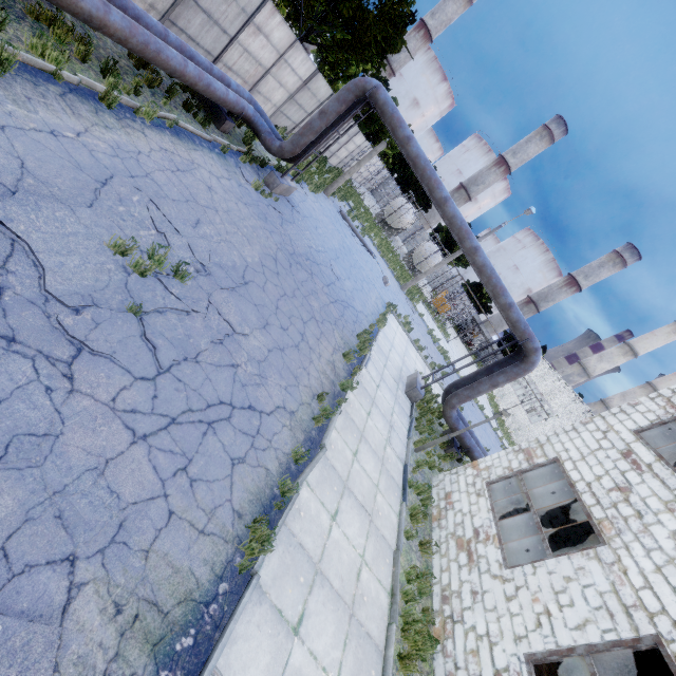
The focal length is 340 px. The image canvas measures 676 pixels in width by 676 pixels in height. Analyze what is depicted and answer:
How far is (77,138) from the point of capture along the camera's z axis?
609cm

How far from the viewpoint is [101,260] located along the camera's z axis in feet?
16.9

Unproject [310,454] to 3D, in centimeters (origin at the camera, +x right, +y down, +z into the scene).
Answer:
(-57, 239, 693)

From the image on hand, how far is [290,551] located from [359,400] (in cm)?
532

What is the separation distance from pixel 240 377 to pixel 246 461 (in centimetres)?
158

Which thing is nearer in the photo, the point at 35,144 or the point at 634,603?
the point at 35,144

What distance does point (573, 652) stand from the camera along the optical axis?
224 inches

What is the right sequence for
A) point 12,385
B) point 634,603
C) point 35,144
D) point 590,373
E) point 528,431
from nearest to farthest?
1. point 12,385
2. point 35,144
3. point 634,603
4. point 528,431
5. point 590,373

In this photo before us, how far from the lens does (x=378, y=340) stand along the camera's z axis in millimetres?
15086

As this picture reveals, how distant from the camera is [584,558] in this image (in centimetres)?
679

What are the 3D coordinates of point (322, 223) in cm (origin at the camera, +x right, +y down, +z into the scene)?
(-80, -597, 1759)

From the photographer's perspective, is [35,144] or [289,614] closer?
[289,614]

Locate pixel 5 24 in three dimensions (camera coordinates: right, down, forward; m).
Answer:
(-5.66, -5.33, 5.75)

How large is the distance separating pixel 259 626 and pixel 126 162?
8.37 meters

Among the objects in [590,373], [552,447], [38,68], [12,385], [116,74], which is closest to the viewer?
[12,385]

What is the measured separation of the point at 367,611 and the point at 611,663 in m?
12.7

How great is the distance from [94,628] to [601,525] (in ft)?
29.1

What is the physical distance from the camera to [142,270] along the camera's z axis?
5582 millimetres

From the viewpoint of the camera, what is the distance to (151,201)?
6.88m

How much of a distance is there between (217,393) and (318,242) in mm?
10897

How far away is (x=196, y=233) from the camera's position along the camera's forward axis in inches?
299

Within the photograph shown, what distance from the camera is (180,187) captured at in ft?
26.5
